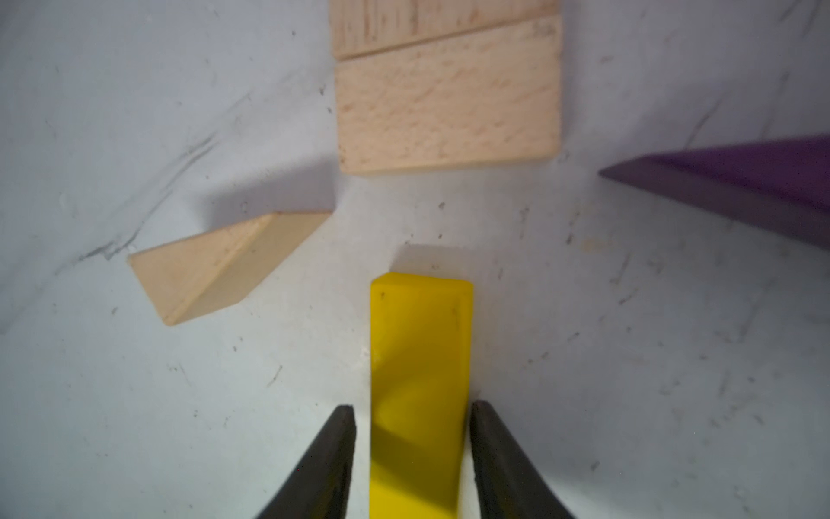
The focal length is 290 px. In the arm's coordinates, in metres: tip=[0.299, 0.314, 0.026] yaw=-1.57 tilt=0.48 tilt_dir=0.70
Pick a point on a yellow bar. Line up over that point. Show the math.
Yellow bar: pixel (422, 309)
Where the gripper would land: (412, 421)
Error right in the image ≈ 0.005 m
Error up in the image ≈ 0.037 m
Image right, in the arm's axes = (cos(yaw), sin(yaw)) = (cos(-1.57), sin(-1.57)) = (0.001, -1.000)
Image up, in the arm's axes = (-sin(yaw), cos(yaw)) = (1.000, 0.001)
Move = error right × image right + error up × image up = 0.005 × (0.001, -1.000) + 0.037 × (1.000, 0.001) = (0.037, -0.005) m
Target = tip + move = (0.299, 0.314) + (0.037, -0.005) = (0.336, 0.309) m
Length of the move = √(0.037² + (-0.005)²) = 0.037 m
Lined up before the move (within 0.02 m)? 0.037 ≥ 0.02, so no
